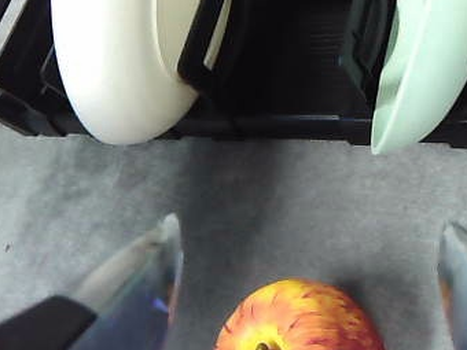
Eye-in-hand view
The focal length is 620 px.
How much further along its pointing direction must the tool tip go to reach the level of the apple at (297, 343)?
roughly 84 mm
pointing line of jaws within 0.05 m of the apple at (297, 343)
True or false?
false
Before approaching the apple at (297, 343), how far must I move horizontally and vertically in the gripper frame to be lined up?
left by 5 mm and down by 102 mm
